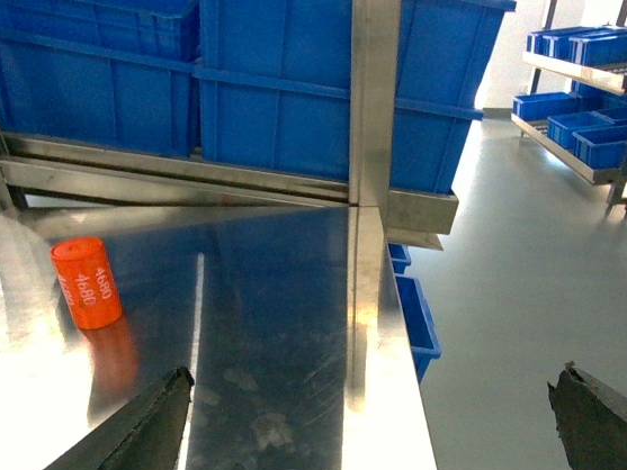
[request] Is the gripper to the left of the large orange round capacitor at 79,259 in the image? Answer yes or no.
[reply] no
[request] How far does the arm still need to advance before the fingertips are even with the large orange round capacitor at 79,259, in centimeters? Tell me briefly.
[reply] 29.5 centimeters ahead.
